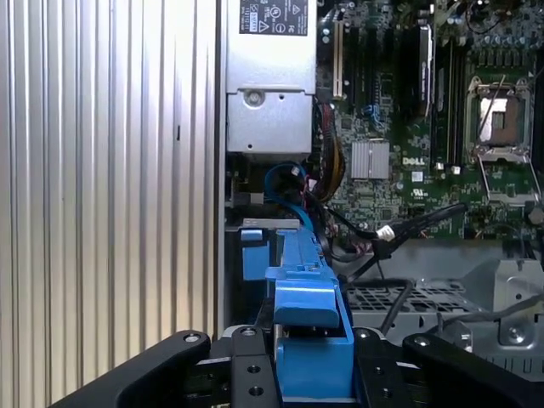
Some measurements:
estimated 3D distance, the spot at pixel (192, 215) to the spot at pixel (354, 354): 332 mm
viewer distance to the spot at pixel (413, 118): 339 mm
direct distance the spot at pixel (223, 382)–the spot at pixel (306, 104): 197 mm
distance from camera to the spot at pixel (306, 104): 246 mm
